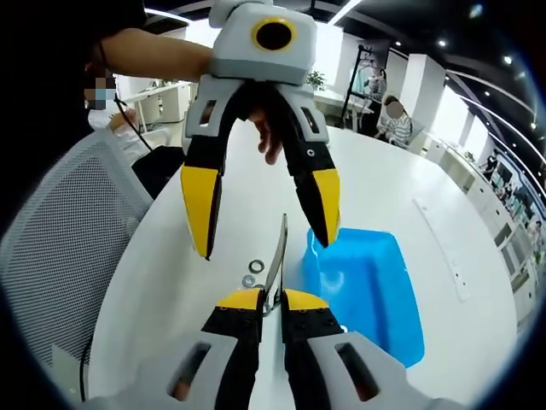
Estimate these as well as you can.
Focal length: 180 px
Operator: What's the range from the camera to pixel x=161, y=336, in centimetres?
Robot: About 12.5 cm.
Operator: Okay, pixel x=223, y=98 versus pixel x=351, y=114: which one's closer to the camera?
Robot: Pixel x=223, y=98.
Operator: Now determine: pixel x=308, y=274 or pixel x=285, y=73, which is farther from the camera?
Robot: Pixel x=308, y=274.
